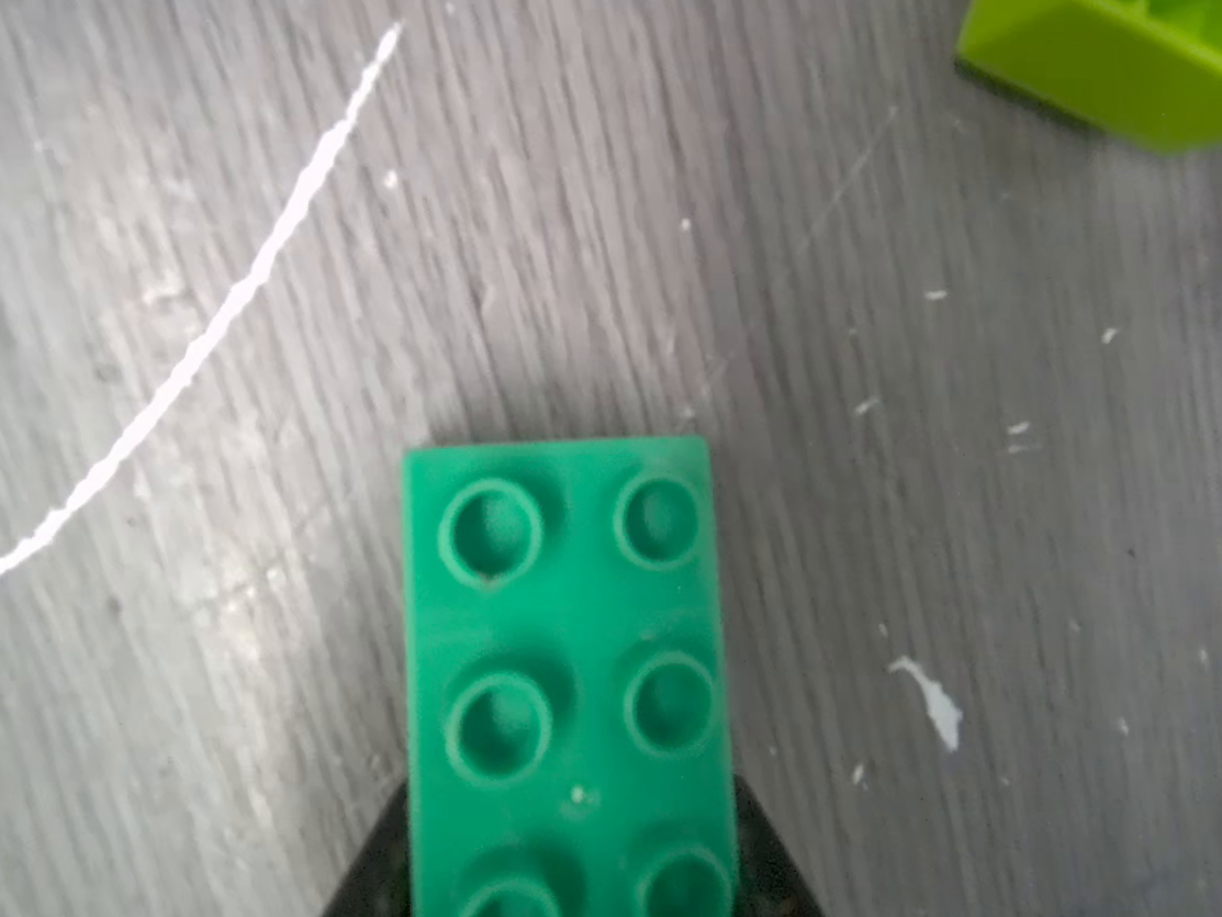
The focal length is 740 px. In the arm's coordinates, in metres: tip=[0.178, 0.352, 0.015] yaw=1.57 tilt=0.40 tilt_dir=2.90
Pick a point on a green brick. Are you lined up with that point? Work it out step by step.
Green brick: pixel (570, 755)
Where the gripper would land: (591, 813)
Gap right in the image ≈ -0.004 m
Gap up in the image ≈ 0.021 m
Image right, in the arm's axes = (cos(yaw), sin(yaw)) = (cos(1.57), sin(1.57)) = (0.001, 1.000)
Image up, in the arm's axes = (-sin(yaw), cos(yaw)) = (-1.000, 0.001)
Move = gap right × image right + gap up × image up = -0.004 × (0.001, 1.000) + 0.021 × (-1.000, 0.001) = (-0.021, -0.004) m
New position = tip + move = (0.178, 0.352) + (-0.021, -0.004) = (0.157, 0.348) m
Length of the move = √((-0.021)² + (-0.004)²) = 0.021 m
Lined up (within 0.02 m)? 0.021 ≥ 0.02, so no
